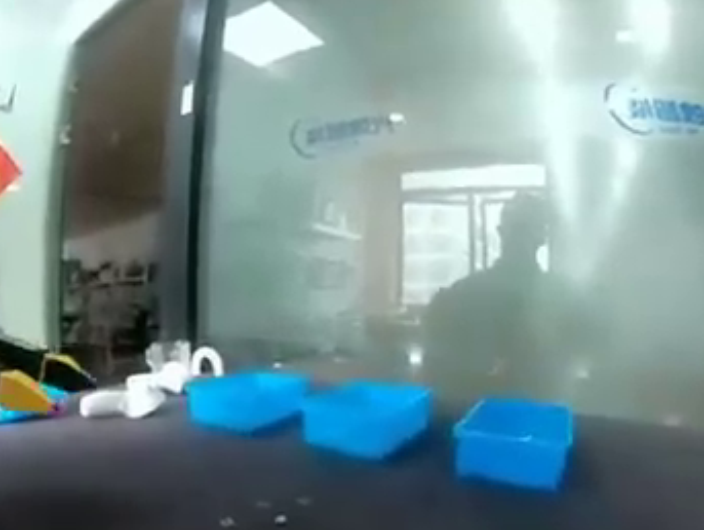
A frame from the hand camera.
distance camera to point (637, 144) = 608 mm.
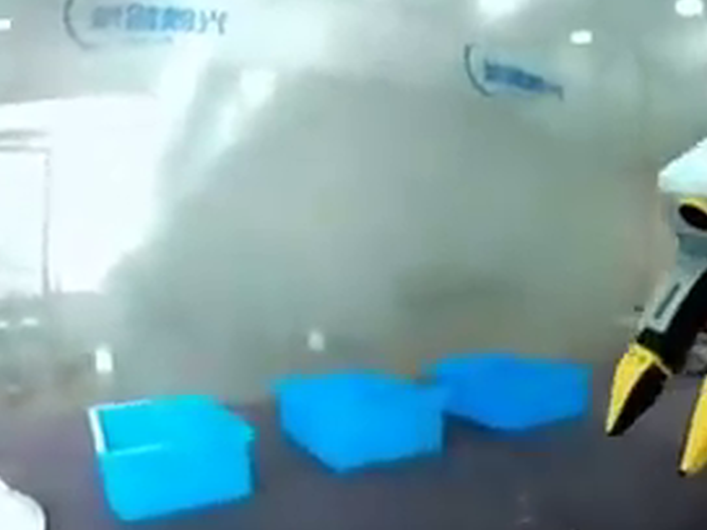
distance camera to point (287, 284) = 777 mm.
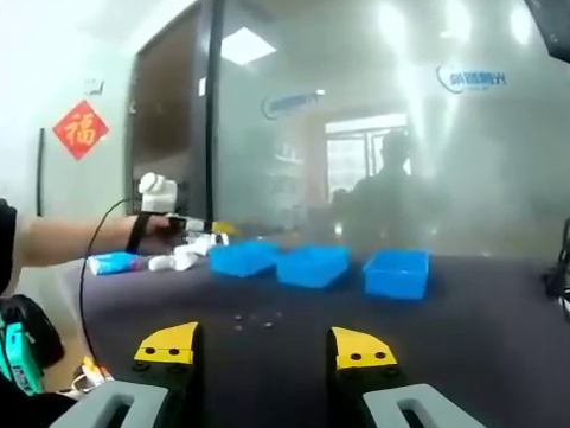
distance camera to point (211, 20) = 981 mm.
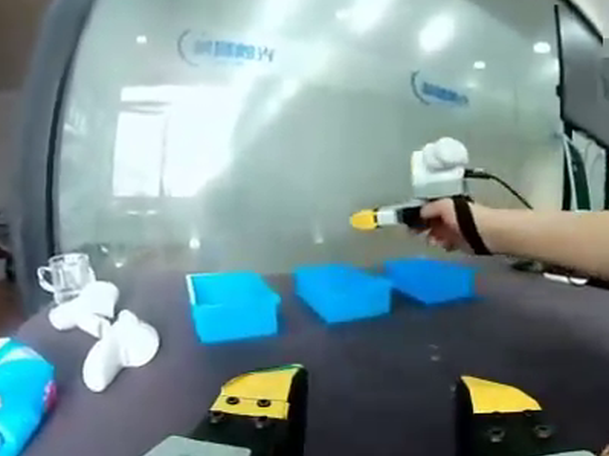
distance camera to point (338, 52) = 762 mm.
